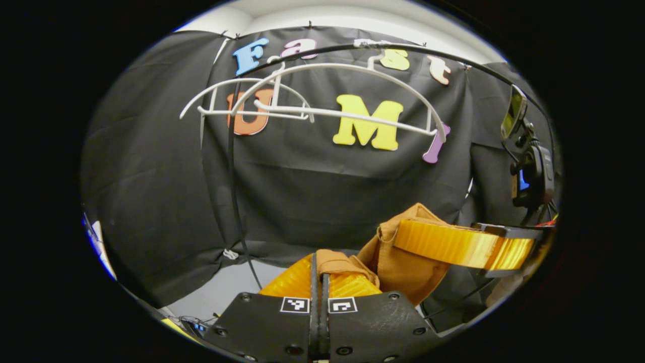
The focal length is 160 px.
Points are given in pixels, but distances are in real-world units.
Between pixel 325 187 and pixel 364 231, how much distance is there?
1.154 ft

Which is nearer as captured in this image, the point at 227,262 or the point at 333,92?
the point at 333,92

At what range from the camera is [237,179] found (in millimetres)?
797

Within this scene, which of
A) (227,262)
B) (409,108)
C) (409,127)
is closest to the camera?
(409,127)

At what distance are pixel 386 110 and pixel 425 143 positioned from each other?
0.873ft

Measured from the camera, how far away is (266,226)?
0.869 meters

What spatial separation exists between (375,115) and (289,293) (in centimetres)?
80.2

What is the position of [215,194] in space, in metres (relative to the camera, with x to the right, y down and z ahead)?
(-0.664, 0.066, 0.849)

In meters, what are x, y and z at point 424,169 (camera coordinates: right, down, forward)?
(0.526, -0.095, 0.703)

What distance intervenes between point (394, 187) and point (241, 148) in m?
0.818

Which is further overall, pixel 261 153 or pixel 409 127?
pixel 261 153

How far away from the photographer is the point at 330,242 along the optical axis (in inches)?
33.91

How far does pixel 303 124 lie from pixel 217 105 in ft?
1.822

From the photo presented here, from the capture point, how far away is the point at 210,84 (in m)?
0.603

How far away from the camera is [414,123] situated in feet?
2.143

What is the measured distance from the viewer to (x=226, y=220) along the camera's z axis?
3.009 feet

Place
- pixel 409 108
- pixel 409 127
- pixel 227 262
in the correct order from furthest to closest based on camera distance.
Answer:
pixel 227 262
pixel 409 108
pixel 409 127

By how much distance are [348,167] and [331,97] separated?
405 mm

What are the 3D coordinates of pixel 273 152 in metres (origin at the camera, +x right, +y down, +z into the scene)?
(-0.233, -0.184, 0.740)

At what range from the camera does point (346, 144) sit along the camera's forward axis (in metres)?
0.735

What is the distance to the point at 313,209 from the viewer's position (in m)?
0.800

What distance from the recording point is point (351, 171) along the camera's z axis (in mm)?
727
